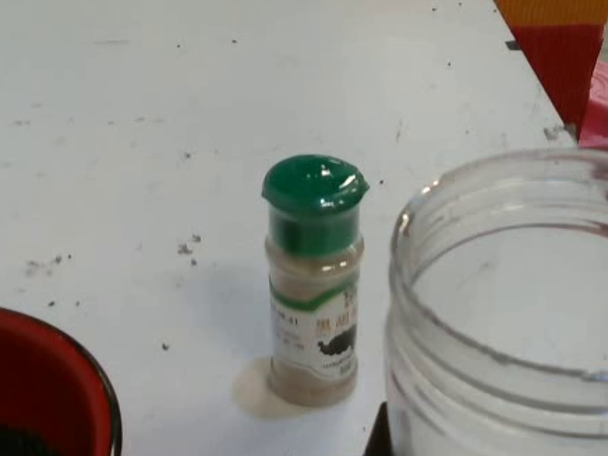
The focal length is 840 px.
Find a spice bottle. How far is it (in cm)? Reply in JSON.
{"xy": [314, 194], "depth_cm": 29.1}
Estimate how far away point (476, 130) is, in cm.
53.2
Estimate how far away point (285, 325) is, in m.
0.329
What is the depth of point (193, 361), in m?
0.375
